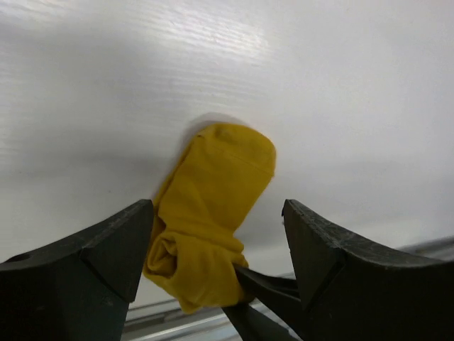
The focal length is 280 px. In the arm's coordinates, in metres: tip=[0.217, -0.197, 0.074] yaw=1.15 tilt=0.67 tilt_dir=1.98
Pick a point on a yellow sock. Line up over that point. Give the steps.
Yellow sock: at (224, 170)
Spot straight below the gripper: (180, 166)
Gap right in the image ~ 0.032 m
Gap up in the image ~ -0.006 m
Image right, in the arm's axes = (cos(yaw), sin(yaw)) = (cos(1.15), sin(1.15)) = (0.408, 0.913)
Image up, in the arm's axes = (-sin(yaw), cos(yaw)) = (-0.913, 0.408)
Move = gap right * image right + gap up * image up = 0.032 * (0.408, 0.913) + (-0.006) * (-0.913, 0.408) = (0.019, 0.027) m
Target = tip + move = (0.217, -0.197) + (0.019, 0.027) = (0.236, -0.170) m
Length of the move = sqrt(0.019**2 + 0.027**2) = 0.033 m
Lined up before the move (within 0.02 m)? 0.033 >= 0.02, so no
